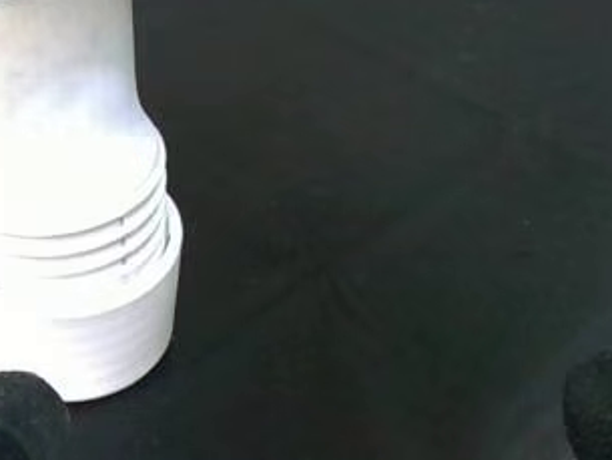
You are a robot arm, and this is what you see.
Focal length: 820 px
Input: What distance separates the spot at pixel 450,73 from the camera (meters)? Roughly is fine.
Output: 0.41 meters
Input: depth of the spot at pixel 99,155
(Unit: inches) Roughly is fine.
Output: 7 inches
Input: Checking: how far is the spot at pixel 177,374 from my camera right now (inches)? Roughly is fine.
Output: 10 inches
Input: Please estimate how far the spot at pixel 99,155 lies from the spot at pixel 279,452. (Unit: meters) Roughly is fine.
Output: 0.10 meters
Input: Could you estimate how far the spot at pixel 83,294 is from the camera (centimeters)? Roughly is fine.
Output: 20 centimeters
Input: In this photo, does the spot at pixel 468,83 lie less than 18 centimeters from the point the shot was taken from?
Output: Nope
